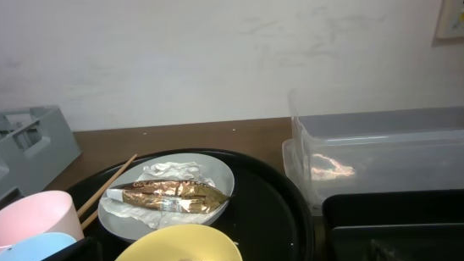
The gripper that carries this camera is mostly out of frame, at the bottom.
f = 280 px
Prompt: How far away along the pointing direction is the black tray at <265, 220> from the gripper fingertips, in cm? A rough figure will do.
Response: 20 centimetres.

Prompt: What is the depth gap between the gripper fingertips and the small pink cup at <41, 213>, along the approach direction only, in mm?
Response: 157 millimetres.

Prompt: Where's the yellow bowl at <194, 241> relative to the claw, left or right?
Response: Left.

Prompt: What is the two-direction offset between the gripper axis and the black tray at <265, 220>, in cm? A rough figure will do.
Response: Right by 4 centimetres and down by 15 centimetres.

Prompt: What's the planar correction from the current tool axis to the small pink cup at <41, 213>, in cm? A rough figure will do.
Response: Left by 20 centimetres and down by 10 centimetres.

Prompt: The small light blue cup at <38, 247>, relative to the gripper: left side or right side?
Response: Left.

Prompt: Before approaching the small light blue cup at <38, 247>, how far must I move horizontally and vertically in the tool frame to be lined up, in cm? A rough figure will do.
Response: Left by 16 centimetres and down by 9 centimetres.

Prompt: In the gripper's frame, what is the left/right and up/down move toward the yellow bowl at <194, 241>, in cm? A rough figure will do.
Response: Left by 4 centimetres and down by 13 centimetres.

